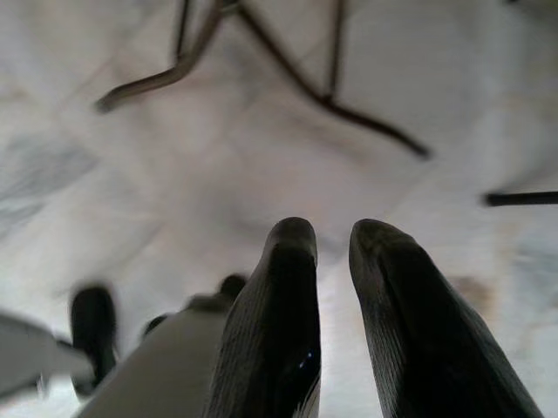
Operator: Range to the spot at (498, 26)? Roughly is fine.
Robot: 82 centimeters, roughly.
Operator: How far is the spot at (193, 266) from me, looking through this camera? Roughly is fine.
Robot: Looks like 64 centimeters.
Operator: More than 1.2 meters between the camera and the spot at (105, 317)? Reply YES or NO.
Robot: NO.
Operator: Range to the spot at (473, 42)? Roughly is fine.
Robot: Roughly 82 centimeters from the viewpoint.
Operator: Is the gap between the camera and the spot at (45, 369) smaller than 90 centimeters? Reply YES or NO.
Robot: YES.
